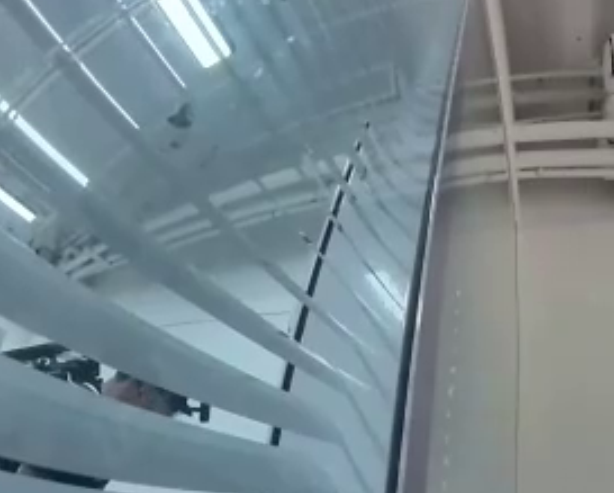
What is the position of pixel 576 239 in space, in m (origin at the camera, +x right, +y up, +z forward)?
(1.325, 0.111, 1.377)

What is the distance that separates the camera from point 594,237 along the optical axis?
1.334m

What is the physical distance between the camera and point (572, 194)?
1.569 meters

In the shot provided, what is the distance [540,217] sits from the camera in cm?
157.1

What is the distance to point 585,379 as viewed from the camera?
956 mm

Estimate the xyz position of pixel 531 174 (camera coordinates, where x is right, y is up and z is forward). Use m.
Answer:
(1.041, 0.413, 1.436)

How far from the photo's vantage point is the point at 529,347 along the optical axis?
1171 millimetres

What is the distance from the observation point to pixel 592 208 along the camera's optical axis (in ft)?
4.753

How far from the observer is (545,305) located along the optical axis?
4.107ft

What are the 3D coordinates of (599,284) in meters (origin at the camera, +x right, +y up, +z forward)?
(1.310, -0.106, 1.170)

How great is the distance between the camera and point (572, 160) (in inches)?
50.93

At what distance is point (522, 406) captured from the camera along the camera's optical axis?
103.4 centimetres
